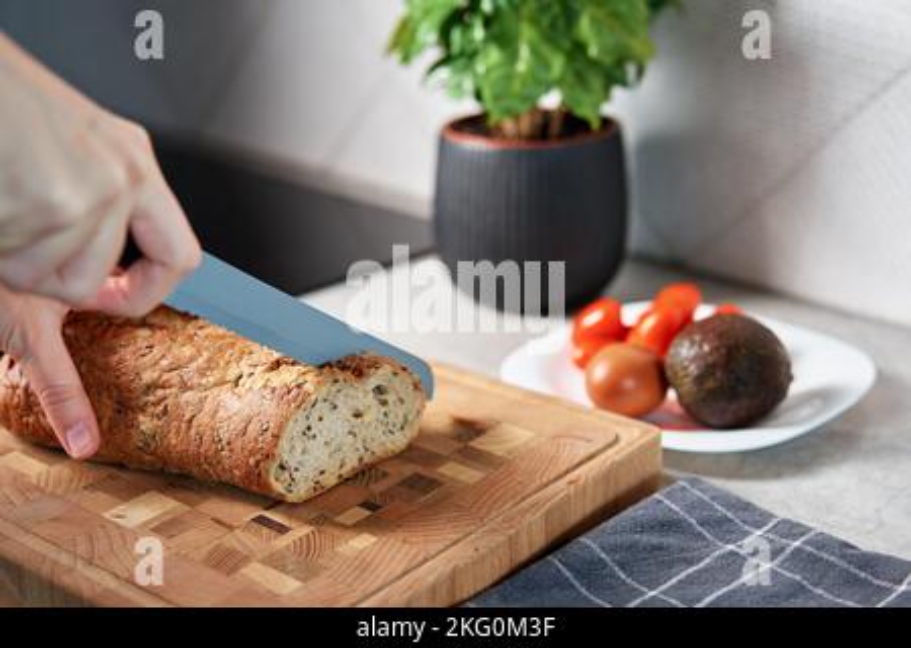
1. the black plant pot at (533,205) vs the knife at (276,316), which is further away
The black plant pot
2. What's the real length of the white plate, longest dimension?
0.8 feet
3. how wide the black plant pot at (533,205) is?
0.4 feet
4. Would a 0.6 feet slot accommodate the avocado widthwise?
Yes
